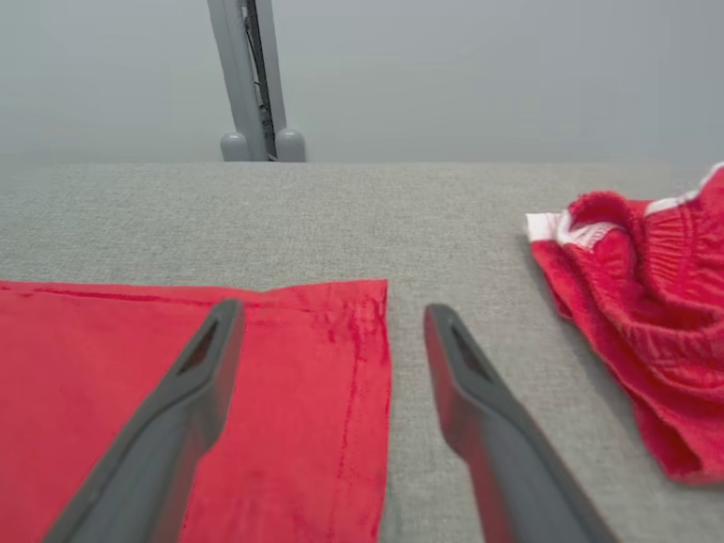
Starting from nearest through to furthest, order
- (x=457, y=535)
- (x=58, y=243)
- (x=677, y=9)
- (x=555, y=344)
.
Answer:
(x=457, y=535)
(x=555, y=344)
(x=58, y=243)
(x=677, y=9)

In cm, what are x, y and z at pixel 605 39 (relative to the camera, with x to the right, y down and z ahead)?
(27.9, -26.6, 54.4)

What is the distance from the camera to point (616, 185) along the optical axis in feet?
1.061

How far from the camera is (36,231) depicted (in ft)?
0.913

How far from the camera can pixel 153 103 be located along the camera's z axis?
595mm

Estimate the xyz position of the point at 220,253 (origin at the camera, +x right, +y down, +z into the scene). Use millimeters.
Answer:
(-81, -11, 257)

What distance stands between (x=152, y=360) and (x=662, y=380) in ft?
0.664

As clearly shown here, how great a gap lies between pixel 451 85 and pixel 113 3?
0.410 metres

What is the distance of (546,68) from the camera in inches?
22.36

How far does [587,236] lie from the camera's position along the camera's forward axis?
9.37 inches

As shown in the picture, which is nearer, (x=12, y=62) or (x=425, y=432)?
(x=425, y=432)

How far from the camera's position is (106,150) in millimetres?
638

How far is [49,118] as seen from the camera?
60.6cm

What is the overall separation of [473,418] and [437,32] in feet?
1.837

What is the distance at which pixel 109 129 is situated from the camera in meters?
0.618

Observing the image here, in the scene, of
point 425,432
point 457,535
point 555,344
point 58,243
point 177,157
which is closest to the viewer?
point 457,535

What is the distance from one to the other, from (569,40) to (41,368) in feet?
1.984

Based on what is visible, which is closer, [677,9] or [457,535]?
[457,535]

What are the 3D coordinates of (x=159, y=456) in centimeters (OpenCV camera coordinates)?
(-3.0, 2.8, 6.6)

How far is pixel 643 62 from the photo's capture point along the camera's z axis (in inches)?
22.03

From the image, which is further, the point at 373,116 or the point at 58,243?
the point at 373,116

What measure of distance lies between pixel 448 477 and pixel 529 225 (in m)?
0.144

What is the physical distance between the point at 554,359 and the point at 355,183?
0.597 feet
